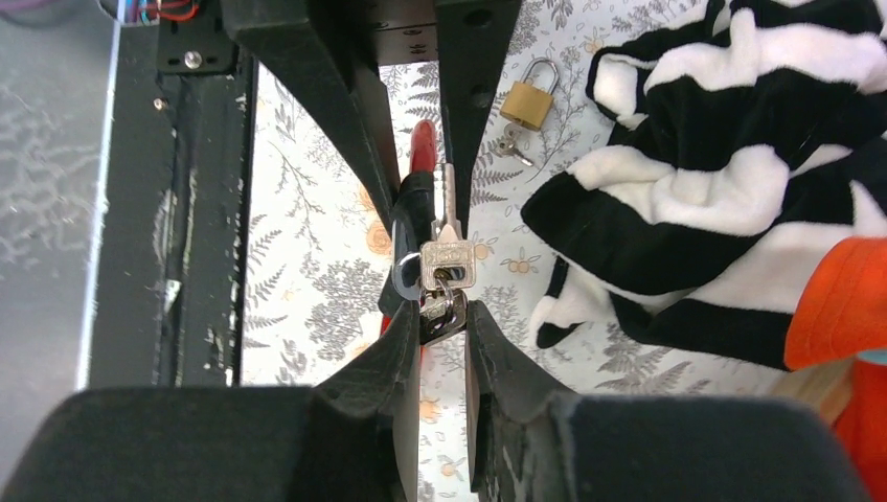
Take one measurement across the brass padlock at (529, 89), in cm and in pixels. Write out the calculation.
Actual span: about 3.5 cm
Opposite edges: (515, 82), (552, 102)
Span in pixels = sqrt((552 - 515)^2 + (102 - 82)^2) = 42 px
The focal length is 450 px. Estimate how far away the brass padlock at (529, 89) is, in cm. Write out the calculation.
Depth = focal length * actual span / span in pixels = 450 * 3.5 / 42 = 37.5 cm
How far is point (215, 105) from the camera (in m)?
0.40
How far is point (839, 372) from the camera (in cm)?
30.2
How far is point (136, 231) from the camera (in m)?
0.38
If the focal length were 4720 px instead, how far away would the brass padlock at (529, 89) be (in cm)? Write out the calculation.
Depth = focal length * actual span / span in pixels = 4720 * 3.5 / 42 = 393.3 cm
